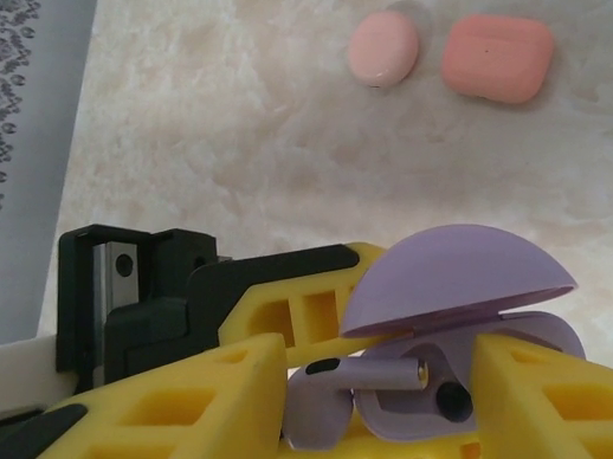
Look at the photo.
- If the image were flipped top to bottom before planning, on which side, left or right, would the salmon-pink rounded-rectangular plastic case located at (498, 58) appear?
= right
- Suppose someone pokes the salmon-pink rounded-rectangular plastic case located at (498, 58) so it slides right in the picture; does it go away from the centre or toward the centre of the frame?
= away from the centre
